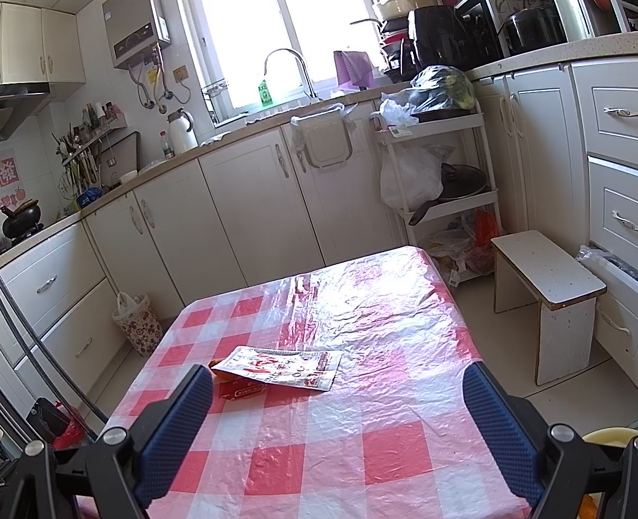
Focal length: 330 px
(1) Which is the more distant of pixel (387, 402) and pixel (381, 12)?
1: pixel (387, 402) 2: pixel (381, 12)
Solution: 2
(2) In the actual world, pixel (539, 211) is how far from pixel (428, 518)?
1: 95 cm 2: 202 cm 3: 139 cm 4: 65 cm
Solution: 1
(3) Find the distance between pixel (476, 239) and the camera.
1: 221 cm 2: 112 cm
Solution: 2
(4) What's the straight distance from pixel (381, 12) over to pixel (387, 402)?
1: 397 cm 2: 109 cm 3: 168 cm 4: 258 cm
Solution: 3
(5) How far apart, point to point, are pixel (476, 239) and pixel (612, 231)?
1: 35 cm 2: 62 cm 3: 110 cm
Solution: 2
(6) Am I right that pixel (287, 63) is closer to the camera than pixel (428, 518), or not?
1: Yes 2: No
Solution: 2
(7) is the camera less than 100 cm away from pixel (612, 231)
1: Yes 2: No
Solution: 1
